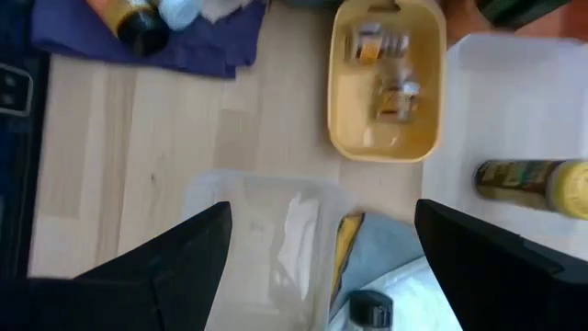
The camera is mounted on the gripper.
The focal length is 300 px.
By how much should the gripper move forward to bring its tips level with the small yellow tray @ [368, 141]? Reply in plain English.
Moving straight along its axis, the tool tip reaches the level of the small yellow tray after 23 cm.

Would the tool's pointing direction hit within 4 cm of the small yellow tray? Return a boolean.
False

